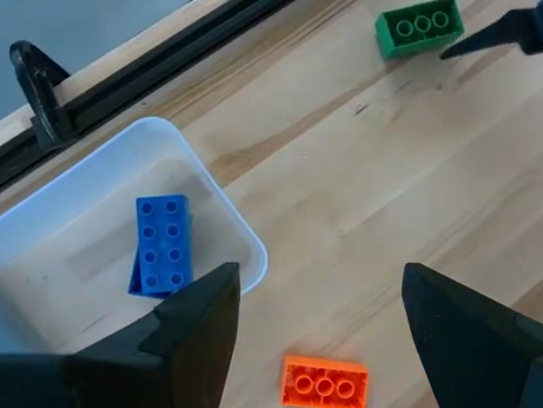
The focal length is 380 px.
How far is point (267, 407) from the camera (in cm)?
29.6
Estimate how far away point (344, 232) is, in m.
0.310
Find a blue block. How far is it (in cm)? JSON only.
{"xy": [164, 255], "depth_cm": 25.3}
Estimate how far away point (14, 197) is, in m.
0.286
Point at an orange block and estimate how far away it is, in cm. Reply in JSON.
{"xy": [323, 383], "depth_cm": 29.3}
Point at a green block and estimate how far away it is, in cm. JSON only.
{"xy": [415, 28], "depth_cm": 30.4}
